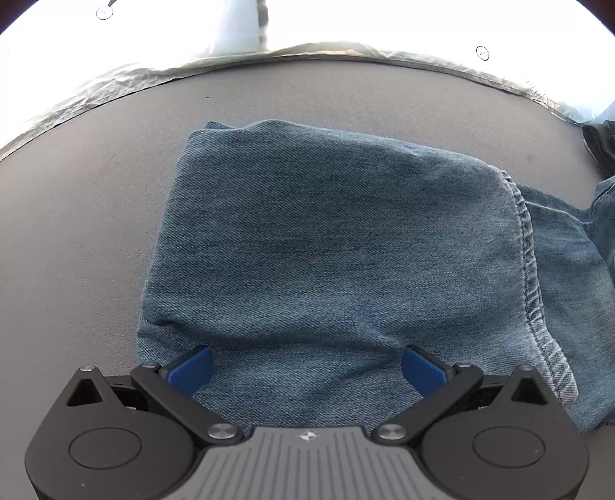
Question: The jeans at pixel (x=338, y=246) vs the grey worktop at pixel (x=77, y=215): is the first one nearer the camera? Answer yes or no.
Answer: Yes.

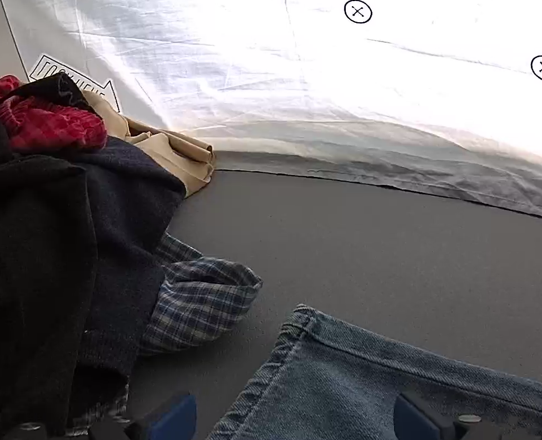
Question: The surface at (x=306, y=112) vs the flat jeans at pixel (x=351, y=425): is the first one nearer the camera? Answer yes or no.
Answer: No.

